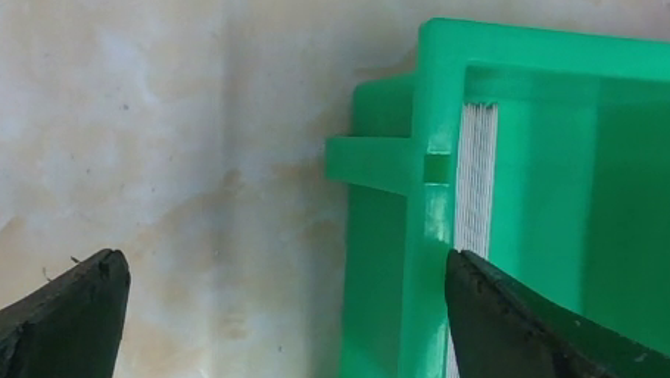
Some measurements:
| farthest of the surface at 491,53 and the green bin at 664,200 | green bin at 664,200 |
| the surface at 143,315 camera range (centimeters) | 20.8 |
| lens-to-surface at 236,237 distance (centimeters) | 21.6 |
